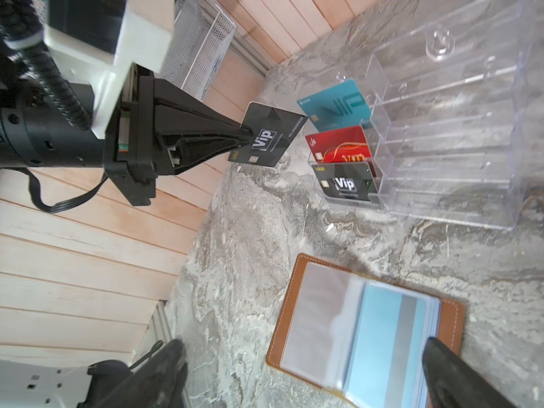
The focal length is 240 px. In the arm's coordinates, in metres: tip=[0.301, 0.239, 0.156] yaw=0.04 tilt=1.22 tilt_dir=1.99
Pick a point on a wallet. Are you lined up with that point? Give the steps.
Wallet: pixel (356, 325)
Spot straight below the gripper: (438, 367)
Error right in the image ≈ -0.059 m
Error up in the image ≈ 0.034 m
Image right, in the arm's axes = (cos(yaw), sin(yaw)) = (cos(0.04), sin(0.04)) = (0.999, 0.040)
Image up, in the arm's axes = (-sin(yaw), cos(yaw)) = (-0.040, 0.999)
Move = error right × image right + error up × image up = -0.059 × (0.999, 0.040) + 0.034 × (-0.040, 0.999) = (-0.060, 0.032) m
Target = tip + move = (0.301, 0.239) + (-0.060, 0.032) = (0.241, 0.271) m
Length of the move = √((-0.060)² + 0.032²) = 0.068 m
Lined up (within 0.02 m)? 0.068 ≥ 0.02, so no
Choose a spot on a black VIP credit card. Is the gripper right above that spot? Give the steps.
Black VIP credit card: pixel (274, 124)
Spot straight below the gripper: (438, 367)
Error right in the image ≈ -0.038 m
Error up in the image ≈ 0.174 m
Image right, in the arm's axes = (cos(yaw), sin(yaw)) = (cos(0.04), sin(0.04)) = (0.999, 0.040)
Image up, in the arm's axes = (-sin(yaw), cos(yaw)) = (-0.040, 0.999)
Move = error right × image right + error up × image up = -0.038 × (0.999, 0.040) + 0.174 × (-0.040, 0.999) = (-0.045, 0.172) m
Target = tip + move = (0.301, 0.239) + (-0.045, 0.172) = (0.256, 0.411) m
Length of the move = √((-0.045)² + 0.172²) = 0.178 m
Lined up (within 0.02 m)? 0.178 ≥ 0.02, so no
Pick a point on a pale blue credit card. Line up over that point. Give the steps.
Pale blue credit card: pixel (337, 107)
Spot straight below the gripper: (438, 367)
Error right in the image ≈ -0.004 m
Error up in the image ≈ 0.217 m
Image right, in the arm's axes = (cos(yaw), sin(yaw)) = (cos(0.04), sin(0.04)) = (0.999, 0.040)
Image up, in the arm's axes = (-sin(yaw), cos(yaw)) = (-0.040, 0.999)
Move = error right × image right + error up × image up = -0.004 × (0.999, 0.040) + 0.217 × (-0.040, 0.999) = (-0.013, 0.217) m
Target = tip + move = (0.301, 0.239) + (-0.013, 0.217) = (0.288, 0.456) m
Length of the move = √((-0.013)² + 0.217²) = 0.217 m
Lined up before the move (within 0.02 m)? 0.217 ≥ 0.02, so no
